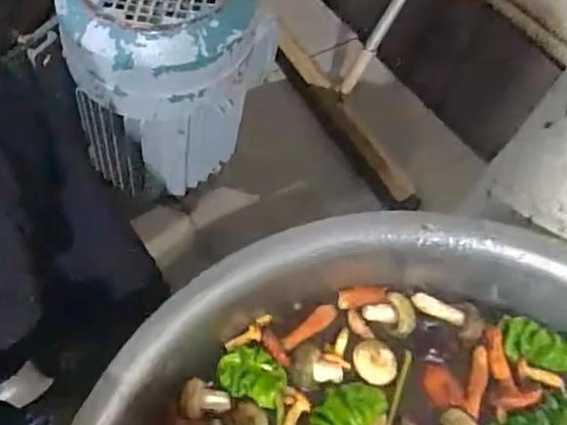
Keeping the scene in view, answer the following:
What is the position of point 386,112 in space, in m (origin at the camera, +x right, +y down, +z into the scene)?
(0.160, -0.167, 0.987)

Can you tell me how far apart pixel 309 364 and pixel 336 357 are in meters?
0.03

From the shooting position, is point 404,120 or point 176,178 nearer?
point 176,178

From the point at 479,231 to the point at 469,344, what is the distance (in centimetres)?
8.9

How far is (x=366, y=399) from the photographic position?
48.4 cm

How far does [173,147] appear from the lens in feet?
1.70

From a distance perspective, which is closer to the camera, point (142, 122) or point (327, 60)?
point (142, 122)

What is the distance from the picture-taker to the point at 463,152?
1.00 metres

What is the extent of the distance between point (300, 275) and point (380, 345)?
8.0 centimetres

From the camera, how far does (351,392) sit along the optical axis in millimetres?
483

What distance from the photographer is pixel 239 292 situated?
1.506 ft

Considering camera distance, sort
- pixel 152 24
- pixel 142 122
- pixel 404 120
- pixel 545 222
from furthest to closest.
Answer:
pixel 404 120 > pixel 545 222 > pixel 142 122 > pixel 152 24

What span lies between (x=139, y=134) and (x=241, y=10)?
0.15 metres

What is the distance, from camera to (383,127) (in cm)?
100.1

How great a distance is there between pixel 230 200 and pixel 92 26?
45.9cm

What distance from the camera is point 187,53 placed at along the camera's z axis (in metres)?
0.41

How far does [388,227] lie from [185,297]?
16.8cm

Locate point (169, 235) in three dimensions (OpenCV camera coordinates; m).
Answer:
(-0.160, 0.031, 0.807)

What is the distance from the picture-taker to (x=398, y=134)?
100.3 cm

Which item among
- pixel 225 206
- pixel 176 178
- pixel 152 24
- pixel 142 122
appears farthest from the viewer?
pixel 225 206

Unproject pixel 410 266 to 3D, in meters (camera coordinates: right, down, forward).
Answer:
(0.098, 0.039, 0.532)

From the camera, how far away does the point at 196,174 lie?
1.928ft

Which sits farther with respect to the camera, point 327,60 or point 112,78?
point 327,60
